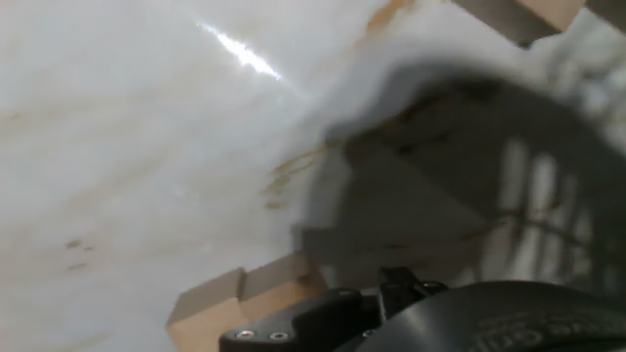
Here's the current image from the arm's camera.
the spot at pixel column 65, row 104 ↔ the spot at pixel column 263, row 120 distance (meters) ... 0.134
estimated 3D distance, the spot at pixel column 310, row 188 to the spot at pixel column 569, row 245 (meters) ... 0.207
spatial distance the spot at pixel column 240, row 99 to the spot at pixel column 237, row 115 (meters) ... 0.012
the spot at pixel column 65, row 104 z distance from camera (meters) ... 0.301
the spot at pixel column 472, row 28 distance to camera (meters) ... 0.311
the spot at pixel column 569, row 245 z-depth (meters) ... 0.345
